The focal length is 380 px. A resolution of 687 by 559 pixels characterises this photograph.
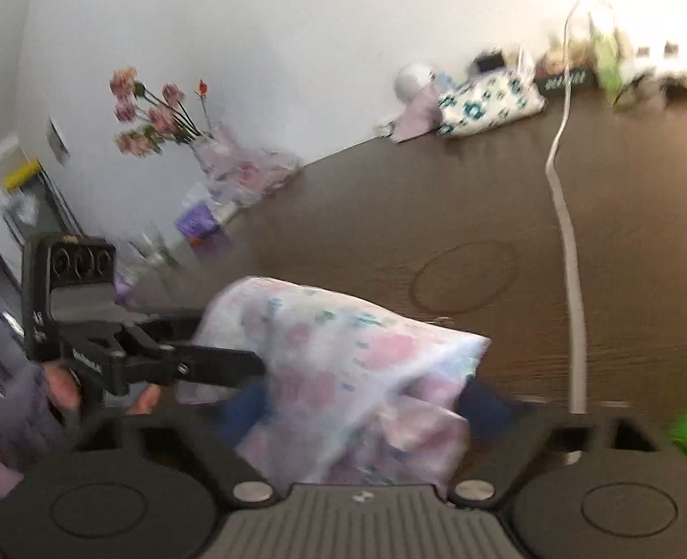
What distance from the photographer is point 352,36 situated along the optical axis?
717mm

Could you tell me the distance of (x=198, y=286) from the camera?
58.5 centimetres

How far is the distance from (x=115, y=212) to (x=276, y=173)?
1.540 m

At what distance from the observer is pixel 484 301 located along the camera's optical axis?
22.1 centimetres

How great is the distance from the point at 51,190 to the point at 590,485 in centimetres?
335.2

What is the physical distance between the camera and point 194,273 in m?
0.664

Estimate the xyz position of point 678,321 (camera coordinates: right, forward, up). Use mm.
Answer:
(162, 131, -20)

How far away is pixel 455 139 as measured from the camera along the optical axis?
53.7 cm

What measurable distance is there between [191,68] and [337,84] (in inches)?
20.21

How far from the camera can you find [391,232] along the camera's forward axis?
0.370m

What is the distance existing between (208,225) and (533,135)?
0.743m

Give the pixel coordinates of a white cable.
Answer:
(568,249)

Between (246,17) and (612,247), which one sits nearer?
(612,247)

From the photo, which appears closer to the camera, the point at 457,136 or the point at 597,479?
the point at 597,479

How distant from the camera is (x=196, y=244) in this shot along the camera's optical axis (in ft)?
2.953

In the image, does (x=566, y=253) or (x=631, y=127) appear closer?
(x=566, y=253)

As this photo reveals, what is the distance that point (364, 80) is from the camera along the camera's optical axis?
0.778m

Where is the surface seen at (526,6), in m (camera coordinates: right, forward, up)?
(0.324, 0.503, 0.506)
